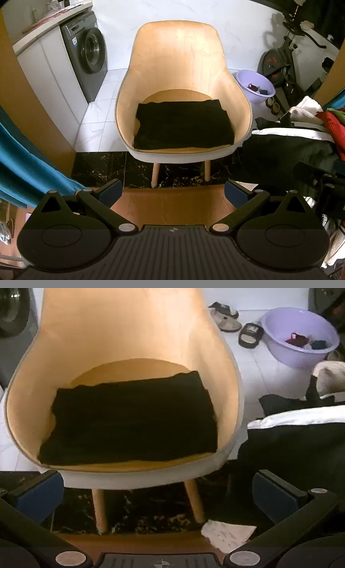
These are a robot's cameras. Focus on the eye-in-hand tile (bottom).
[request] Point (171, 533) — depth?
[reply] Approximately 985 millimeters
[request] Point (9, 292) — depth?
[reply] Approximately 1400 millimeters
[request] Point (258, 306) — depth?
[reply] Approximately 1879 millimeters
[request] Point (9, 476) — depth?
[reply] Approximately 1170 millimeters
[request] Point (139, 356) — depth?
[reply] Approximately 902 millimeters
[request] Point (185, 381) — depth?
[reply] Approximately 809 millimeters
